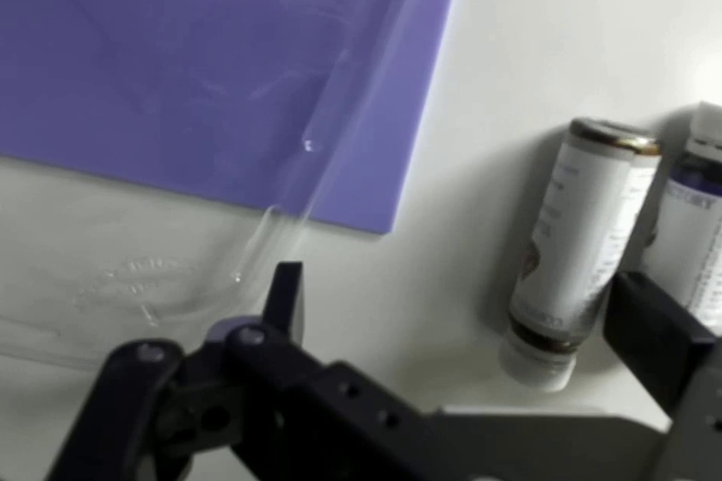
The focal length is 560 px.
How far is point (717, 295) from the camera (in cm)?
14.3
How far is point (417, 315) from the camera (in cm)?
18.2
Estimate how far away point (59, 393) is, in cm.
20.6
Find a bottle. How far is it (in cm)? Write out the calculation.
Location: (575, 243)
Edge pixels: (528, 385), (620, 124)
Span in the image = sqrt((620 - 528)**2 + (385 - 124)**2) = 277 px
Physical span ~ 7.7 cm
Depth = focal length * physical span / span in the image = 560 * 7.7 / 277 = 15.6 cm
